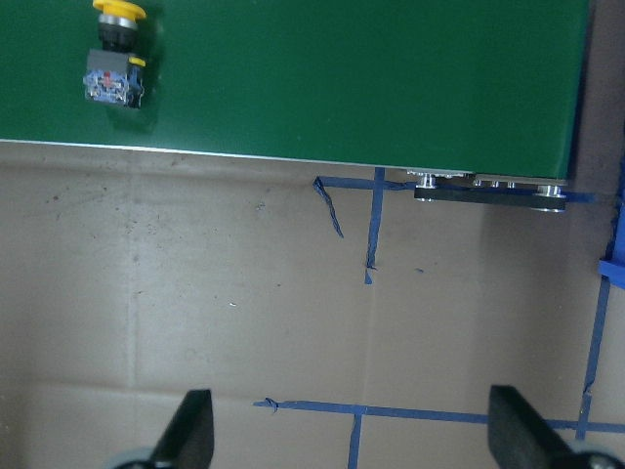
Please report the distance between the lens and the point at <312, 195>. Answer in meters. about 0.457m
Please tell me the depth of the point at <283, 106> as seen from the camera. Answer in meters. about 0.377m
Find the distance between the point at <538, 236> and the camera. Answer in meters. about 0.456m
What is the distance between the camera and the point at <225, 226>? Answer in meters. about 0.465m
